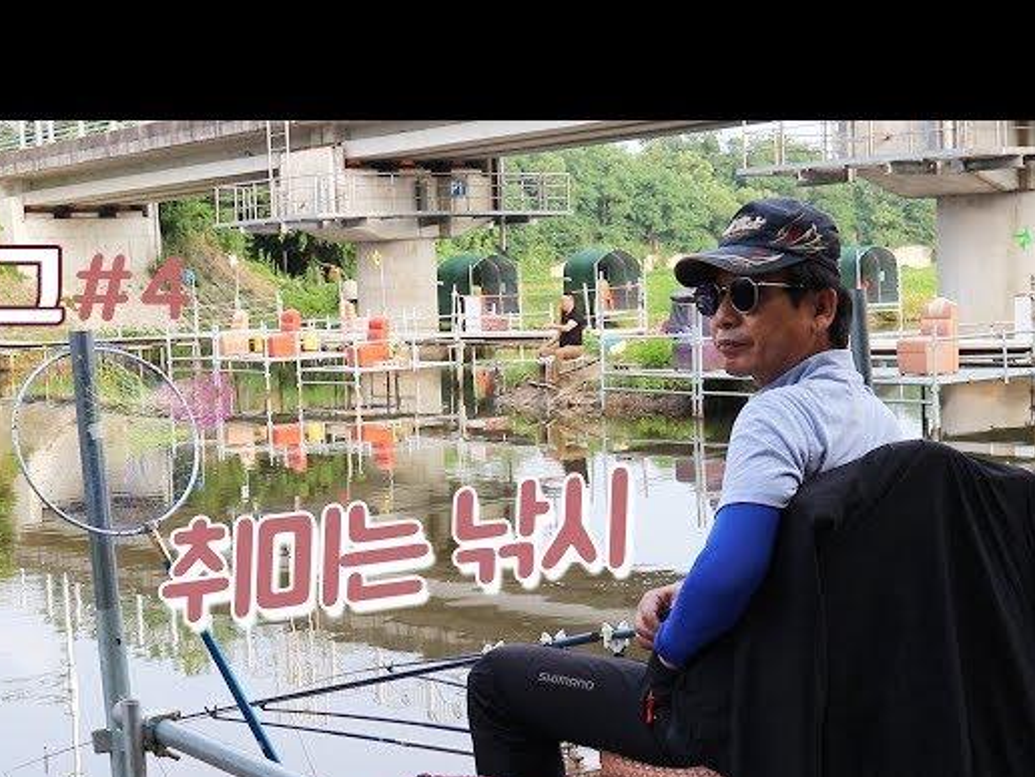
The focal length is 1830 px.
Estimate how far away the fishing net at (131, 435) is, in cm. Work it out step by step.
Edge pixels: (106, 343), (107, 538)
True size: about 29.7 cm
Size in the image = sqrt((107 - 106)^2 + (538 - 343)^2) = 195 px
Depth = focal length * true size / size in the image = 1830 * 29.7 / 195 = 278.7 cm
